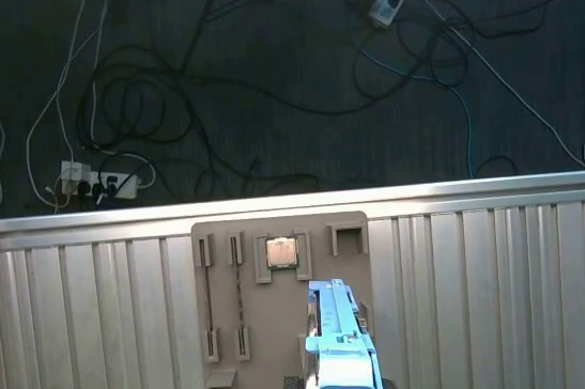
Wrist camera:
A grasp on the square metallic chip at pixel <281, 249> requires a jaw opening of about 0.036m.
